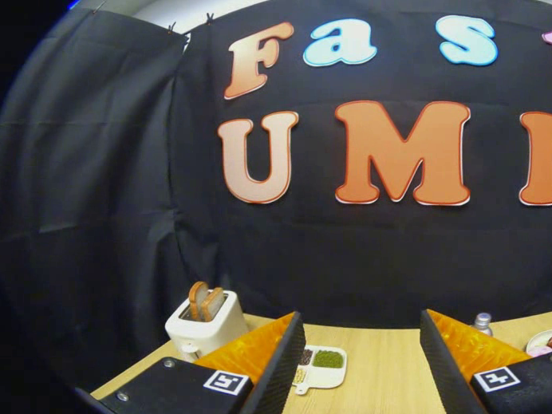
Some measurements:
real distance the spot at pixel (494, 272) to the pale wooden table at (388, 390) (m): 0.479
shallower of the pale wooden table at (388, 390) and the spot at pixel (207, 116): pale wooden table at (388, 390)
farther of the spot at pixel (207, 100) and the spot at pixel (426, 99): spot at pixel (207, 100)
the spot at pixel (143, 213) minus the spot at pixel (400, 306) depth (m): 0.233
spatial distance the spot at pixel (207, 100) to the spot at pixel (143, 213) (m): 0.515
